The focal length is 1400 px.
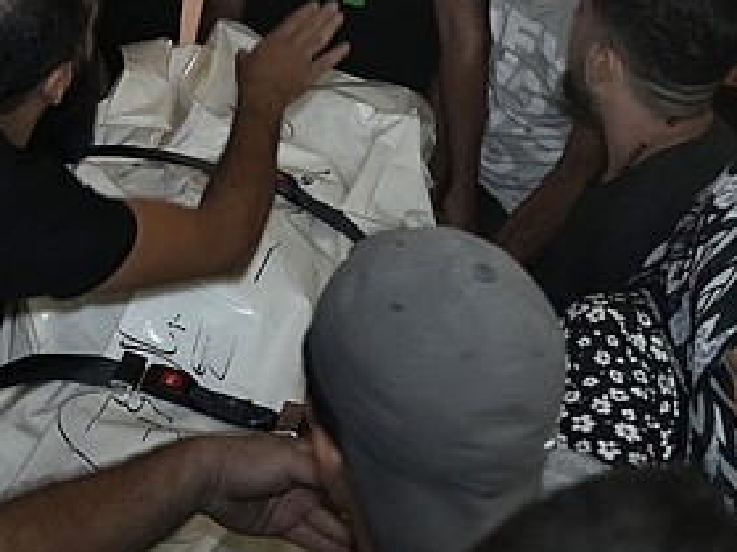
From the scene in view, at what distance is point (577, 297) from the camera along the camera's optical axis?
223 cm

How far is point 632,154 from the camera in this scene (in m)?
2.18

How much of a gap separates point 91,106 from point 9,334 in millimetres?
496

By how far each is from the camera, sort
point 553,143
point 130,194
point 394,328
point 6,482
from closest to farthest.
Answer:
point 394,328 → point 6,482 → point 130,194 → point 553,143

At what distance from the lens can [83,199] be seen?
1730 mm

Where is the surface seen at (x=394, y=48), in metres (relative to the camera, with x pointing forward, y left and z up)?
(2.80, -0.05, 0.45)

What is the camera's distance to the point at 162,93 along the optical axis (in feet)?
7.56

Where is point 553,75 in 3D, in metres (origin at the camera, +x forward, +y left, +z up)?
(2.70, -0.34, 0.38)

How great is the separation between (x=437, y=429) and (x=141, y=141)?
1.21 metres

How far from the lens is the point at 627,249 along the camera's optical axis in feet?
6.95

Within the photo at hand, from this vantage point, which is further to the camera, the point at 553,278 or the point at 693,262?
the point at 553,278

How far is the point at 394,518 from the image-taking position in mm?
1176

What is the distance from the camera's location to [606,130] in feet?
7.33

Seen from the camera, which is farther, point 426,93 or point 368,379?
point 426,93

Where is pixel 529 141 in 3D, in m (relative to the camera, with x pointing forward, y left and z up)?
(2.76, -0.31, 0.26)

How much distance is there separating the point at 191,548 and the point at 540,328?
653mm

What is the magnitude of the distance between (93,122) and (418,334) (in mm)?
1283

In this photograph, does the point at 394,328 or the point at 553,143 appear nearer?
the point at 394,328

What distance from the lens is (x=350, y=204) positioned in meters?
2.22

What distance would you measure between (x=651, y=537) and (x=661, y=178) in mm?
1433

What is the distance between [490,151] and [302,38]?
0.86 metres

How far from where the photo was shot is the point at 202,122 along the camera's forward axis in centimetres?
223

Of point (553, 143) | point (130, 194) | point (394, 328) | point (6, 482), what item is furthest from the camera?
point (553, 143)
